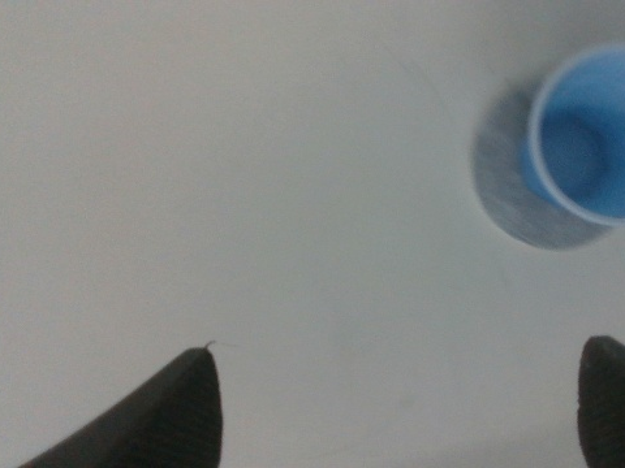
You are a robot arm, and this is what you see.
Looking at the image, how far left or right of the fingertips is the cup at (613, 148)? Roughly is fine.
111 mm to the right
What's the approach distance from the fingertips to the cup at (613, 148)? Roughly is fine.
187 mm
